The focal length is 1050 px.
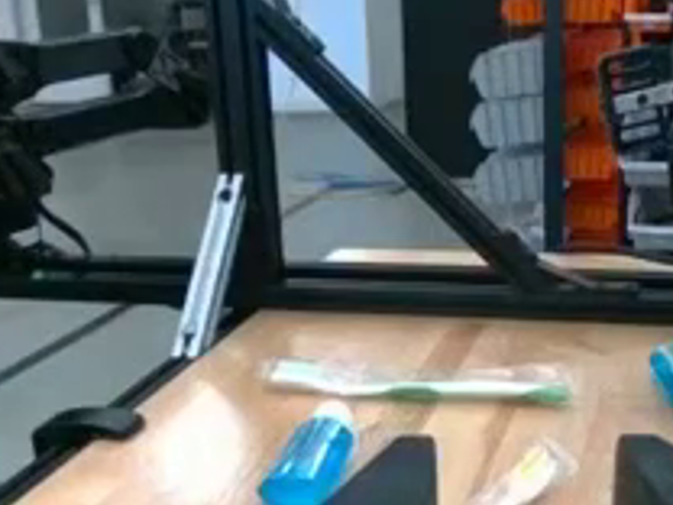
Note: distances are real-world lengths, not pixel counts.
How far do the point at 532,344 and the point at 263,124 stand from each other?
0.847 ft

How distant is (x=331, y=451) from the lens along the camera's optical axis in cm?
53.0

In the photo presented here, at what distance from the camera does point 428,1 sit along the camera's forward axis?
476.9 cm

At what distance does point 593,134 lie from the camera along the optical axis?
2.602m

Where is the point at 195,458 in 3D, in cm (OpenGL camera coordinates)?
(-7.5, -11.1, -56.9)

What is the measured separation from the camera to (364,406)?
2.041ft

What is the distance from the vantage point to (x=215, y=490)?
1.750ft

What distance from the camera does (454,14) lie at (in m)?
4.736

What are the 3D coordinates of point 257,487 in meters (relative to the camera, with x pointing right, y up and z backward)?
(-0.039, -0.119, -0.531)

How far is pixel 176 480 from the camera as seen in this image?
1.787 ft

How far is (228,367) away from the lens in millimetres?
705

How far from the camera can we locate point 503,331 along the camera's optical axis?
0.732 m

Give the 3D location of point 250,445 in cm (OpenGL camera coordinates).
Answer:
(-4.6, -10.7, -58.2)
